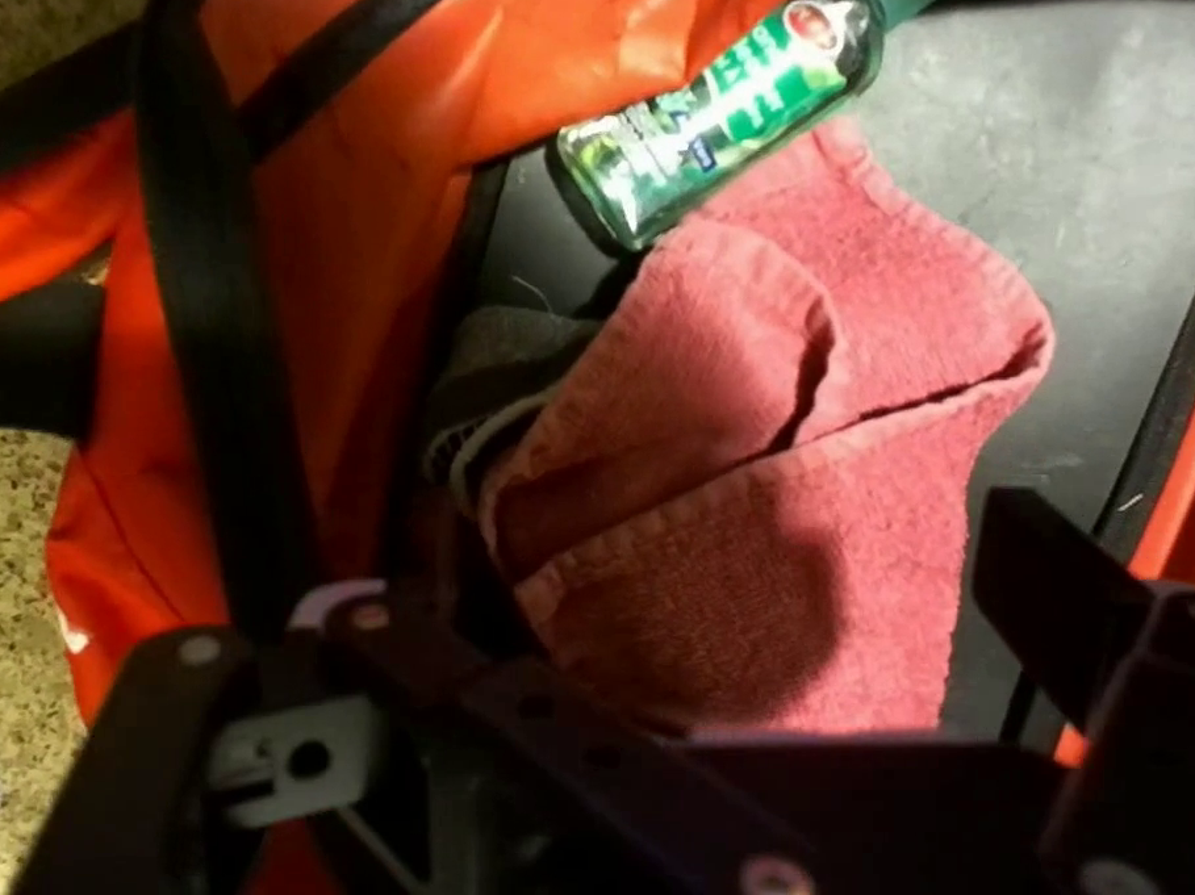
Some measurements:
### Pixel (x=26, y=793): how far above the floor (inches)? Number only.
0.0

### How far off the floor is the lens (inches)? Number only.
11.6

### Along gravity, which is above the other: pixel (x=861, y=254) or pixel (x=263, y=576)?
pixel (x=263, y=576)

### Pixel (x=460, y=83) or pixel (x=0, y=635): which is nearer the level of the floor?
pixel (x=0, y=635)

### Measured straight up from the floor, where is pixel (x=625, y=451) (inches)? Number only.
2.3

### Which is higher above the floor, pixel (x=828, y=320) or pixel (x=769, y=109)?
pixel (x=828, y=320)

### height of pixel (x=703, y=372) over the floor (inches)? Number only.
2.3

